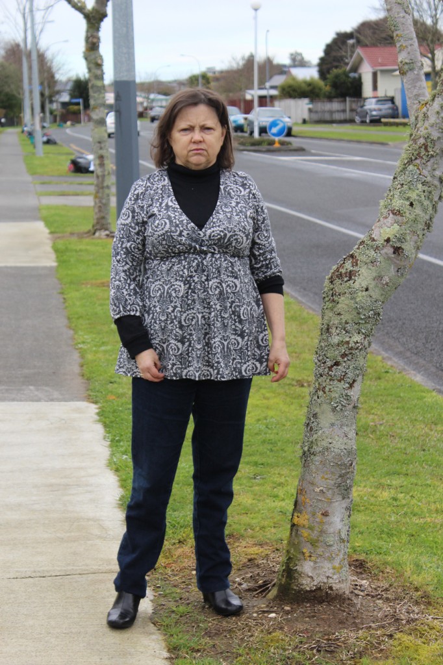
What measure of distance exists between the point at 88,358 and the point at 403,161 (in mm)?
4239

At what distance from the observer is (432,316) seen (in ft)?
27.1

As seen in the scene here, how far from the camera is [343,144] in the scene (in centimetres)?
3638

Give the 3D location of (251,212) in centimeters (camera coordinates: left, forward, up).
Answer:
(-10, 310, 41)

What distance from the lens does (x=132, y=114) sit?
24.8 feet

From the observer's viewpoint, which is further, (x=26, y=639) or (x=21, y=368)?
(x=21, y=368)

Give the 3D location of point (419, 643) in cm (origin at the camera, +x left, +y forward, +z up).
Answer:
(-65, 297, -102)

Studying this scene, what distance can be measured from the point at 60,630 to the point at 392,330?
5.29m

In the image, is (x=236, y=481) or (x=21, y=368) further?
(x=21, y=368)

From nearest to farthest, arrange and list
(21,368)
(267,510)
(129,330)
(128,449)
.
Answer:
(129,330)
(267,510)
(128,449)
(21,368)

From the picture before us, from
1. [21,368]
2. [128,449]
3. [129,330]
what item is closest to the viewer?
[129,330]

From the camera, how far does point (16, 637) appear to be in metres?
3.09

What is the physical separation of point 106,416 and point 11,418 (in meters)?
0.58

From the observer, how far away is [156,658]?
296 centimetres

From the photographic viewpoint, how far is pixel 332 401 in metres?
3.09

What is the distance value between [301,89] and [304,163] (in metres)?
47.6

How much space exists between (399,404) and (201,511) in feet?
9.18

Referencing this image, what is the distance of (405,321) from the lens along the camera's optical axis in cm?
814

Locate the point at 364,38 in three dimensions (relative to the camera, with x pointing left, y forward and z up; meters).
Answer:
(-9.19, 58.31, 18.94)

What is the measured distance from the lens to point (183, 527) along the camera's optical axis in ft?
13.0

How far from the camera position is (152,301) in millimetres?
3004

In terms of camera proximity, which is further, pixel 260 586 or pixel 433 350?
pixel 433 350

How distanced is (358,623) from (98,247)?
9738 mm
